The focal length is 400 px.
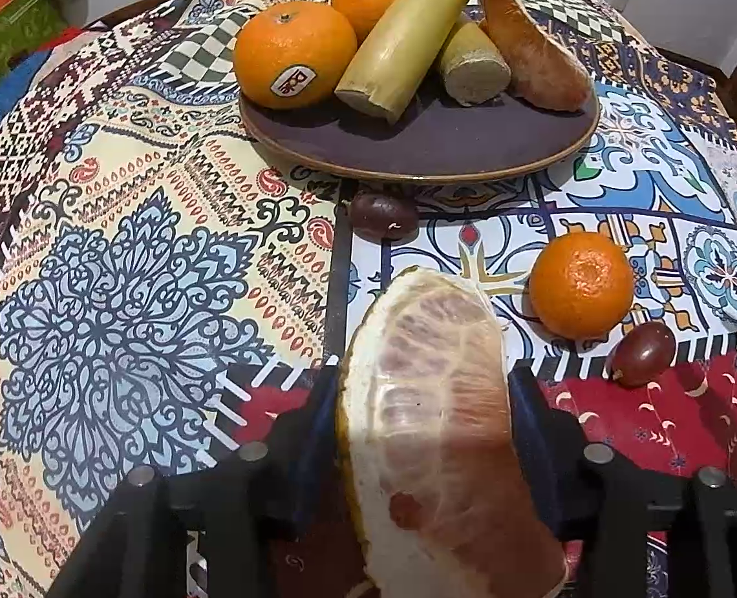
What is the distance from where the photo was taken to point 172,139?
0.181 m

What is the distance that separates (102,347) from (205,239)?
0.060 meters

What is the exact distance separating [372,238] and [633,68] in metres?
0.274

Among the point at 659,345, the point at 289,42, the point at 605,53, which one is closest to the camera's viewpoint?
the point at 659,345

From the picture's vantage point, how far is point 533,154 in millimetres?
148

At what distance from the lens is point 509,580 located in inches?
3.16

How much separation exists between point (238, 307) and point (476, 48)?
0.162 meters

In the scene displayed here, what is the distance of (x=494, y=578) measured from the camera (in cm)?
8.0

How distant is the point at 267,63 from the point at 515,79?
0.422 ft

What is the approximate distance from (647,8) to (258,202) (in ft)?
6.304

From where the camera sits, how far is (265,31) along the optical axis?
148mm

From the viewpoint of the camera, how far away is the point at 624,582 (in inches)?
1.53

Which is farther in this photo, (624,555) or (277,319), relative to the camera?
(277,319)

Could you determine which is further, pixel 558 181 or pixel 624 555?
pixel 558 181

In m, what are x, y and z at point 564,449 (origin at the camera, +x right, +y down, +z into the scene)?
(0.042, 0.034, 0.075)

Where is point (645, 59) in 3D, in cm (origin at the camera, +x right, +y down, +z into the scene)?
(22.4, -20.1, 22.6)

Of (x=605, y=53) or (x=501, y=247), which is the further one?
(x=605, y=53)

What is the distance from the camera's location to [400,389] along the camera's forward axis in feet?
0.340

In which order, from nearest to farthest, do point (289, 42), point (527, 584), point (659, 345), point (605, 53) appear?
point (527, 584)
point (659, 345)
point (289, 42)
point (605, 53)

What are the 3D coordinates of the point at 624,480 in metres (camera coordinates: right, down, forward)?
(0.049, 0.037, 0.061)

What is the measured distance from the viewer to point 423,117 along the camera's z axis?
18.3cm

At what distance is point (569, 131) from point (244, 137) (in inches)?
6.12

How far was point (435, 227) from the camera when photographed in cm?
15.7
